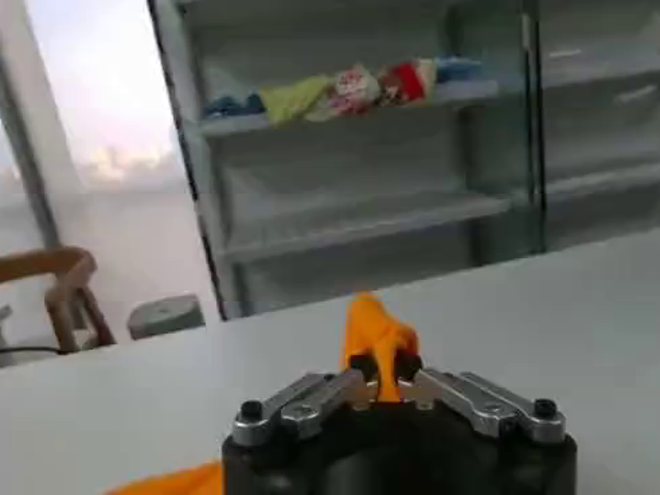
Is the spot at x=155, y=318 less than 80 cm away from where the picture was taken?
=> no
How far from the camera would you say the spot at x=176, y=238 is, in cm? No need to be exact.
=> 185 cm
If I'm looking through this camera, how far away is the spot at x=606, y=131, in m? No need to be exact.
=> 1.51 m
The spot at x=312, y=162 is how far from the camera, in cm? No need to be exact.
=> 162 cm
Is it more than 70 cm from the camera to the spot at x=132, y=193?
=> yes
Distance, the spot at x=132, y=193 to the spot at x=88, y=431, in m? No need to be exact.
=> 1.53 m
